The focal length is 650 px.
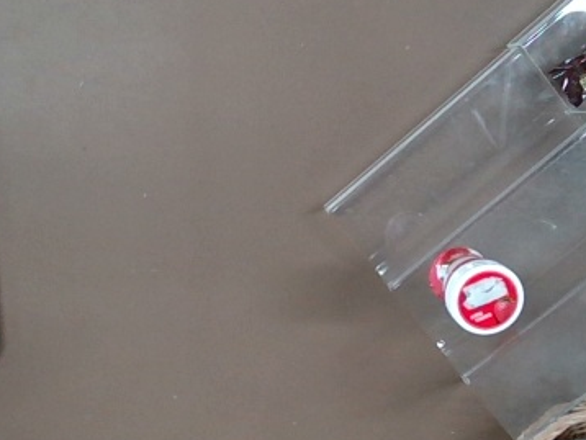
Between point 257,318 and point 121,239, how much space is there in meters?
0.152

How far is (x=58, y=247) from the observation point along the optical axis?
62.7 centimetres

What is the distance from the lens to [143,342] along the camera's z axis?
2.096 ft

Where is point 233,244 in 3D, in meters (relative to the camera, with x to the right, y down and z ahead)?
(-0.057, 0.024, 0.624)

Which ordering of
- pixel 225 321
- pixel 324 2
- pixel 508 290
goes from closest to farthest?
pixel 508 290, pixel 324 2, pixel 225 321

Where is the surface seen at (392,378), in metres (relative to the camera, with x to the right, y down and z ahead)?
(0.098, 0.158, 0.639)

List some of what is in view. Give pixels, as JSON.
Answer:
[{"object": "clear acrylic display stand", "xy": [529, 218]}]

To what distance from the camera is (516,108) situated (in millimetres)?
599

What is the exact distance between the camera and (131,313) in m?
0.635

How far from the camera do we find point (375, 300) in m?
0.628

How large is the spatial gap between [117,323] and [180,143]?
0.622 ft

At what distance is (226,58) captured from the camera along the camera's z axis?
60.0 centimetres

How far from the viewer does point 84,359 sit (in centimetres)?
64.2

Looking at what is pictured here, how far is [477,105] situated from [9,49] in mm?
429

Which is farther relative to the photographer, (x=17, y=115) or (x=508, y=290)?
(x=17, y=115)

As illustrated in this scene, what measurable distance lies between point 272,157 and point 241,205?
0.176ft

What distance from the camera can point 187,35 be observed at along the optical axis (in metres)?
0.597
